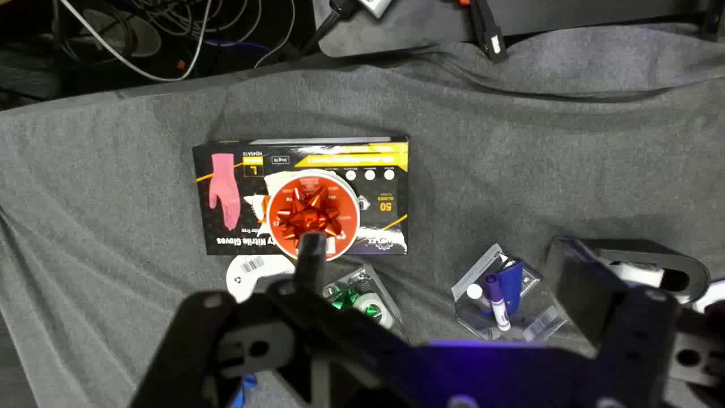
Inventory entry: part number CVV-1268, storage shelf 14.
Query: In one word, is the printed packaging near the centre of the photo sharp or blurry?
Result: Sharp
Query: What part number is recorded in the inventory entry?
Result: The recorded part number is CVV-1268.
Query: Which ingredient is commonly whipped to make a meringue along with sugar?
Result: Egg whites
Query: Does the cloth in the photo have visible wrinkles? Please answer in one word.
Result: Yes
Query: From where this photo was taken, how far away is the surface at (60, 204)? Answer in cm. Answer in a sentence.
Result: It's about 54.8cm away.
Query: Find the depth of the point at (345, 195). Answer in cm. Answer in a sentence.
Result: I'd estimate 43.3cm.
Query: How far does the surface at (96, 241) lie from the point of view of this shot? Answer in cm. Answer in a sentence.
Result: It's about 56.0cm away.
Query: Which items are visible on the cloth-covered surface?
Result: Glove box, bows, clear containers, marker
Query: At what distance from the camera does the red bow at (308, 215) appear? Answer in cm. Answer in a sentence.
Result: I'd estimate 42.8cm.
